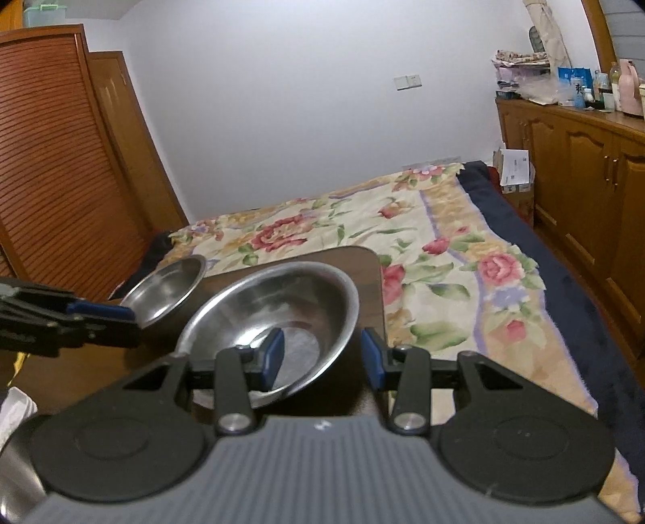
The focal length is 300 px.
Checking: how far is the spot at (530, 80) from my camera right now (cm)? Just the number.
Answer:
115.1
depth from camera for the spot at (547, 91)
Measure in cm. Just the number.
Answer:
100.3
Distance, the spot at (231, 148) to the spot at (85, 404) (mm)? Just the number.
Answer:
2261
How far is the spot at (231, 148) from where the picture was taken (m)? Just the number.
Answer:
2.028
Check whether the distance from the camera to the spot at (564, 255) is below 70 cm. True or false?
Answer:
false
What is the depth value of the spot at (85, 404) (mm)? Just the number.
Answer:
48
